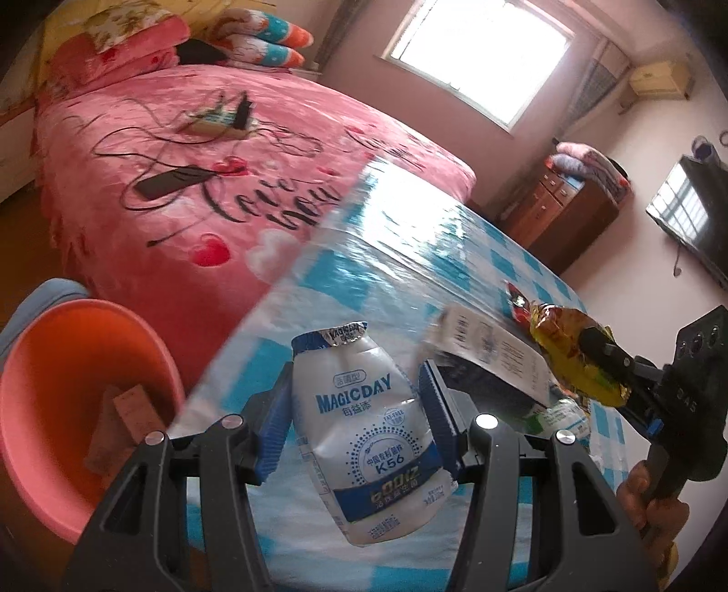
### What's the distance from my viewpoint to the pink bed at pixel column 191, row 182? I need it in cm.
I'd say 37.1 centimeters.

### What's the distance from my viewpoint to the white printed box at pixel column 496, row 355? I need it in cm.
I'd say 20.1 centimeters.

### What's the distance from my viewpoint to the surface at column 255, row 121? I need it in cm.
I'd say 57.4 centimeters.

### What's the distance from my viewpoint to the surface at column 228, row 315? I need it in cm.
I'd say 26.2 centimeters.

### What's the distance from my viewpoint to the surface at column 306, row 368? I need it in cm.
I'd say 10.3 centimeters.

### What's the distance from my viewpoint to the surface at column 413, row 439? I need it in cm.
I'd say 9.1 centimeters.

